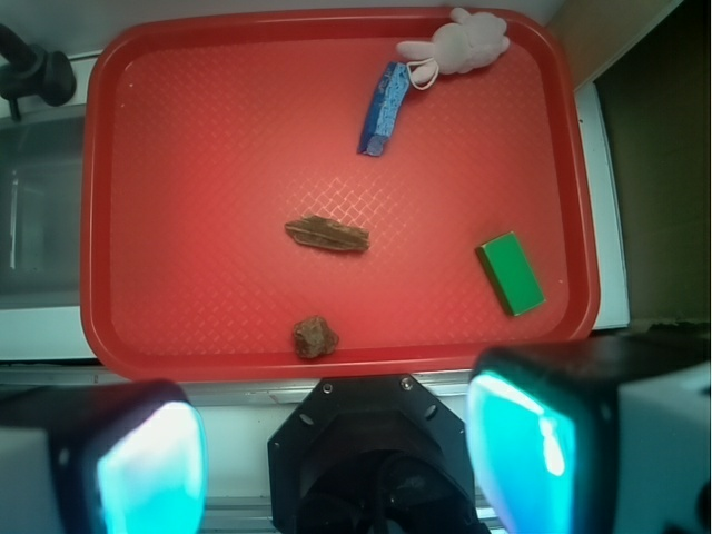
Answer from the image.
Prompt: Less than 7 in between the lens and the spot at [187, 39]?
Response: No.

Prompt: Give an estimate of the distance between the spot at [30, 105] and the spot at [111, 117]. In inches, please.
Response: I get 4.0 in.

Prompt: In this image, is the spot at [396, 306] over 28 in away from the camera?
Response: No.

Prompt: What's the camera depth reading for the spot at [367, 36] (inches)?
Response: About 12.4 in.

Prompt: Report the depth value at the spot at [151, 70]. In inches, please.
Response: It's roughly 12.3 in from the lens.

Prompt: camera to the spot at [345, 148] distance pls
In inches, please.
Response: Maybe 12.1 in.

Prompt: From where this photo was taken, how far away is the spot at [30, 105] (inches)?
Response: Depth: 12.6 in.

